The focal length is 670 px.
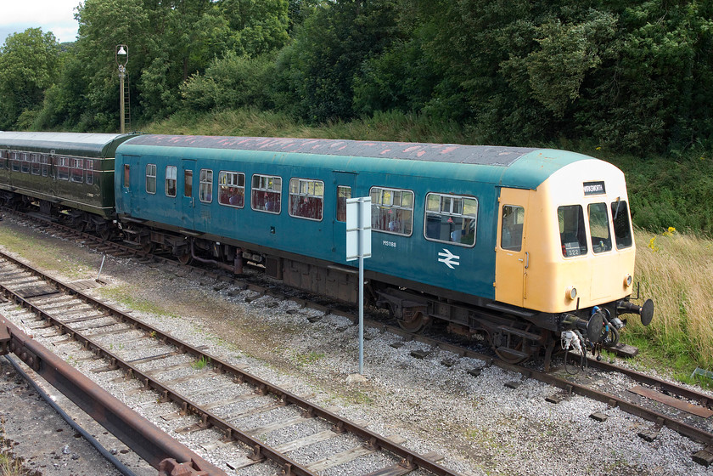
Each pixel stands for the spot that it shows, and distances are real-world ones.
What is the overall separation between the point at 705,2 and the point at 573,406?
1266 centimetres

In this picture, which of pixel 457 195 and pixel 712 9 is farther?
pixel 712 9

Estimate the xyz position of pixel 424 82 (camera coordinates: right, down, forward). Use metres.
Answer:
(2.90, -6.61, 28.23)

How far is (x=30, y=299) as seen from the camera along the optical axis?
13.9 metres

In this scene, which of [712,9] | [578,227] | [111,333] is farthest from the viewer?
[712,9]

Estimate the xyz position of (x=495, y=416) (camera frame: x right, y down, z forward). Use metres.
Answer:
(1.74, 2.23, 8.34)

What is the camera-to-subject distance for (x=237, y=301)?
1384 centimetres

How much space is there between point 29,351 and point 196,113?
36.6 m

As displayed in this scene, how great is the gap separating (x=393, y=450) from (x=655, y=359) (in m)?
4.96

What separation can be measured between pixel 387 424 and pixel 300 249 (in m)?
5.40

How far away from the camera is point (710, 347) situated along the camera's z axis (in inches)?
379

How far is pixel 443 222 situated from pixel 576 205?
1.97m

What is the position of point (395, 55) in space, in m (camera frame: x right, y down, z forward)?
(1.76, -8.31, 30.38)

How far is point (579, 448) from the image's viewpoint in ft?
24.4

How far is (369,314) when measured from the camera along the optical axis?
12.7 meters

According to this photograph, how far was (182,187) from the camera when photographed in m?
15.9

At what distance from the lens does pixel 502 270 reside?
9.31 m

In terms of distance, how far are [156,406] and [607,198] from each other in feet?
22.5

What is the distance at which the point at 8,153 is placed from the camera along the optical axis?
2561cm

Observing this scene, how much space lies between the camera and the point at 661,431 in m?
7.79

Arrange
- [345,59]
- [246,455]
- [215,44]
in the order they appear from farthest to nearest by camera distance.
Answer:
[215,44], [345,59], [246,455]

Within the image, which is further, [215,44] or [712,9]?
[215,44]

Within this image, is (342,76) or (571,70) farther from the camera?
(342,76)
